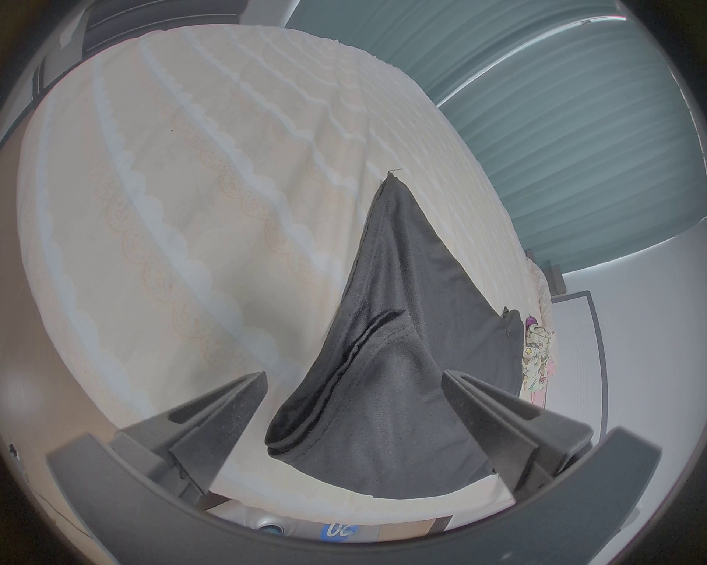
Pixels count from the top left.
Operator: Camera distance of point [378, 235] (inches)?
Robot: 7.4 in.
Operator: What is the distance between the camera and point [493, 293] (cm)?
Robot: 38.6 cm.
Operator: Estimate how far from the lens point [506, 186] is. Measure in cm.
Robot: 112.1 cm.
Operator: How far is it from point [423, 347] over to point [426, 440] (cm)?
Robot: 10.2 cm.
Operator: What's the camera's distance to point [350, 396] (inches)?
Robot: 5.1 in.
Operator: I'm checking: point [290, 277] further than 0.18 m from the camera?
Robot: No.
